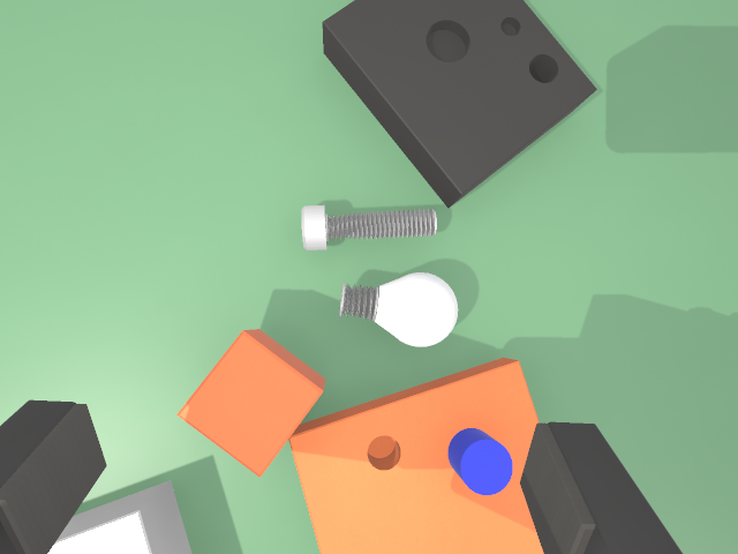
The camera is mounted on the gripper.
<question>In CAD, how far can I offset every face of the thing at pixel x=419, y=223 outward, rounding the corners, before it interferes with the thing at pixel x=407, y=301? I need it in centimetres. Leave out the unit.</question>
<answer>1.3</answer>
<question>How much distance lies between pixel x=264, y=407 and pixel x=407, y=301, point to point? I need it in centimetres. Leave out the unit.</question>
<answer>5.2</answer>
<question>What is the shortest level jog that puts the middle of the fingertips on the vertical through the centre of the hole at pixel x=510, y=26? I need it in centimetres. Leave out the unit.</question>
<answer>14.6</answer>
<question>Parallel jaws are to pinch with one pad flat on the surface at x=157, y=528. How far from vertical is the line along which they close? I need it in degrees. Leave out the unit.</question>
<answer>90</answer>
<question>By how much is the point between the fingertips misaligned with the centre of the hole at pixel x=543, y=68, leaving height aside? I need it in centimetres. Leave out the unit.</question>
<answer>13.9</answer>
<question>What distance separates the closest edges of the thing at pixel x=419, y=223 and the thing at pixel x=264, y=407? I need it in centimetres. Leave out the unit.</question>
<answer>3.2</answer>
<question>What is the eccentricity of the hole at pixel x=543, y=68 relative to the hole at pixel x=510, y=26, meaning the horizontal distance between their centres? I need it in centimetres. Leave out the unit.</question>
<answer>1.9</answer>
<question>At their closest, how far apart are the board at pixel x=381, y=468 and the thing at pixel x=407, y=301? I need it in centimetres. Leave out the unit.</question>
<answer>1.4</answer>
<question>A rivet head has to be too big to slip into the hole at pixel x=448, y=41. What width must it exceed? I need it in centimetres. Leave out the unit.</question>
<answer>1.6</answer>
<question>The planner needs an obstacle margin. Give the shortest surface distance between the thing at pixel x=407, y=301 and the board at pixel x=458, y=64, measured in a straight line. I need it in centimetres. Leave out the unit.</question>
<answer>2.8</answer>
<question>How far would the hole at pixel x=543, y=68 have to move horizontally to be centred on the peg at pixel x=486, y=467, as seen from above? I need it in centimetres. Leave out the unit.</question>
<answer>13.5</answer>
